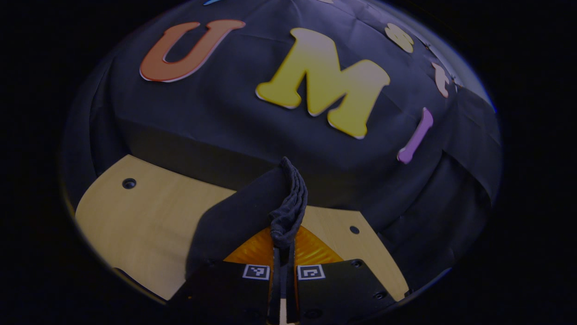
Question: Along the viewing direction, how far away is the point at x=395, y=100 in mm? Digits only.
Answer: 359

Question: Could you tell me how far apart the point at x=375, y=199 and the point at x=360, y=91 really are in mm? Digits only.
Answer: 473

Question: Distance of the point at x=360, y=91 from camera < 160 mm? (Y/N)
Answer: N

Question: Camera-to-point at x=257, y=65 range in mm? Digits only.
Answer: 275

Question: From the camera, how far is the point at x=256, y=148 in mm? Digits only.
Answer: 378

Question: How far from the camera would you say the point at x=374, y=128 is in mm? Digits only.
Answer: 404

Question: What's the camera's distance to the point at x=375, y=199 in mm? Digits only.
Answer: 527

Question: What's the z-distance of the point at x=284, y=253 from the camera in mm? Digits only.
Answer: 92

